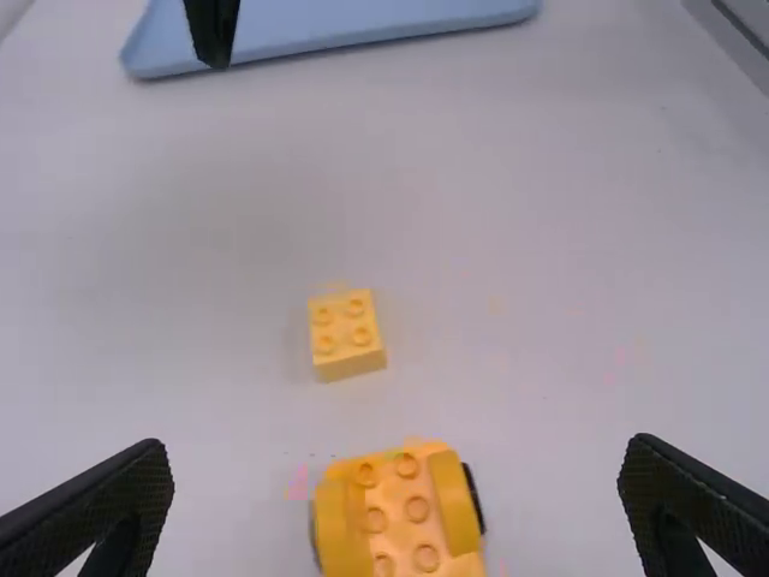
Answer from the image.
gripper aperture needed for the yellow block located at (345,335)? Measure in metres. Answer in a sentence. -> A grasp on the yellow block located at (345,335) requires a jaw opening of about 0.032 metres.
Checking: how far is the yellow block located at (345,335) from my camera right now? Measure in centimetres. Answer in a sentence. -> The estimated depth of the yellow block located at (345,335) from the camera is 21.7 centimetres.
